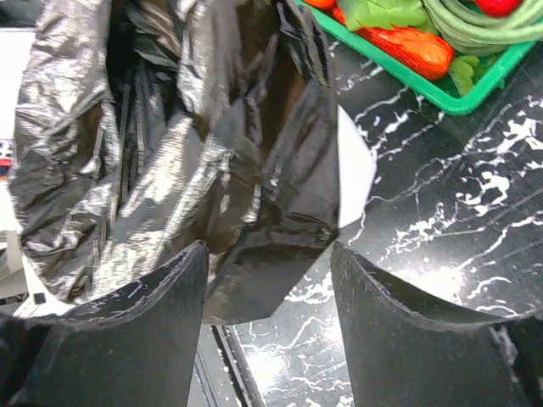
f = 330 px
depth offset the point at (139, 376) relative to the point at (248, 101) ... -6.4 cm
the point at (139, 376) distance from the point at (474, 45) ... 35.2 cm
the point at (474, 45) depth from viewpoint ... 29.1 cm
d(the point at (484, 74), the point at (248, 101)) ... 27.8 cm
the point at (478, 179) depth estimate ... 33.0 cm
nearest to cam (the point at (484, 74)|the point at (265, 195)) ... the point at (265, 195)
